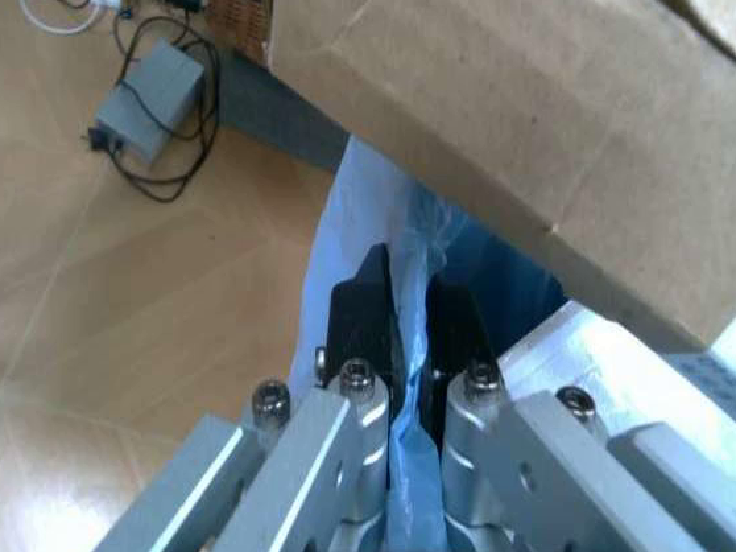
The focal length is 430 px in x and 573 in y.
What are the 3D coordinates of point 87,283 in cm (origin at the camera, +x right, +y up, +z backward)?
(-55.5, -1.0, -83.0)

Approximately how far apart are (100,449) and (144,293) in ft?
0.779

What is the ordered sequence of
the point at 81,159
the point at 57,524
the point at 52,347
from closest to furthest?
the point at 57,524, the point at 52,347, the point at 81,159

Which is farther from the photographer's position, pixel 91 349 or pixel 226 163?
pixel 226 163

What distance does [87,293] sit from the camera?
0.823 metres

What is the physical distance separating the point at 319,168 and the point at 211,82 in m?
0.334

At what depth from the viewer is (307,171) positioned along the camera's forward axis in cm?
111.5

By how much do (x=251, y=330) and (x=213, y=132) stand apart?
1.367ft

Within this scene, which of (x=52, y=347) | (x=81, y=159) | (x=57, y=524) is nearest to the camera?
(x=57, y=524)

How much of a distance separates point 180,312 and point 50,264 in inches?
9.93

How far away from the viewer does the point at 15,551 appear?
646mm

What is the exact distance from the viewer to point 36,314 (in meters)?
0.778

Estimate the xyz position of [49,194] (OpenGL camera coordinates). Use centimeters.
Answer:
(-66.5, 12.7, -87.1)

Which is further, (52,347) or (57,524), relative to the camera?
(52,347)

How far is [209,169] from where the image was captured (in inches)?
40.21

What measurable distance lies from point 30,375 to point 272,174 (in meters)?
0.585

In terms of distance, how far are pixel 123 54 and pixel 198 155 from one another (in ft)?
0.964

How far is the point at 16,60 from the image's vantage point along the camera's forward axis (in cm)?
95.7

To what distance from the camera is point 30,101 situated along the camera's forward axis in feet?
3.058

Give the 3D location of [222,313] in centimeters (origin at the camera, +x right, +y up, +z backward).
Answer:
(-30.7, -5.9, -89.7)

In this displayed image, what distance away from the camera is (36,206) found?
852 mm

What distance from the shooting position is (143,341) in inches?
32.39
